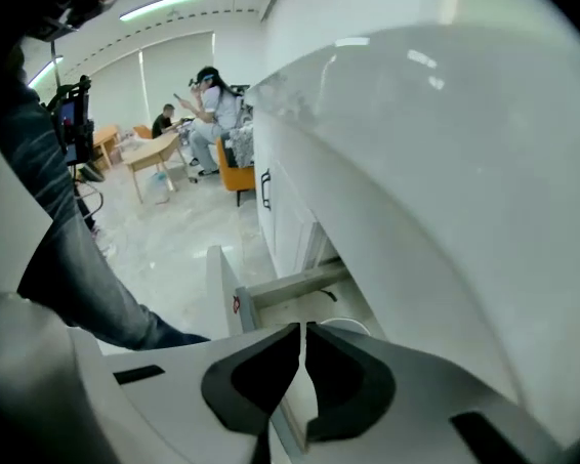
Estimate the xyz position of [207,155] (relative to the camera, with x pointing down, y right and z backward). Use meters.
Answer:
(-0.815, -0.871, -1.465)

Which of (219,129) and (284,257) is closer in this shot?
(284,257)

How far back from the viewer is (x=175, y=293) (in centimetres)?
71.9

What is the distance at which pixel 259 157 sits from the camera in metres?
0.538

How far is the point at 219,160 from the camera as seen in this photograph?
3.217 feet

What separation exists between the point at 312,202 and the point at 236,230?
37.43 inches

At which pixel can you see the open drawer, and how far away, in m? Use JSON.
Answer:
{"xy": [288, 283], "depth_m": 0.208}

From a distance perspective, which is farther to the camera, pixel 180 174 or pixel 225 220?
pixel 180 174

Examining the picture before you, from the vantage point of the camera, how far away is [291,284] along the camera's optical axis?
0.207m

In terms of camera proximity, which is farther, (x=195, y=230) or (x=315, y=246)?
(x=195, y=230)

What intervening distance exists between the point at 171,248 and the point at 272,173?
966 millimetres

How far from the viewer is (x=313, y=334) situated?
8.4 centimetres

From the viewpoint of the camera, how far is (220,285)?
0.431 feet

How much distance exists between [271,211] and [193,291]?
2.128ft

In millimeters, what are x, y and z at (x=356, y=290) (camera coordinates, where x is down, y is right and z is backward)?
(105, 119, -249)

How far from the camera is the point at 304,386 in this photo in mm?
154

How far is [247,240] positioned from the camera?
39.25 inches

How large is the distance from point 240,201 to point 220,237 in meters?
0.397
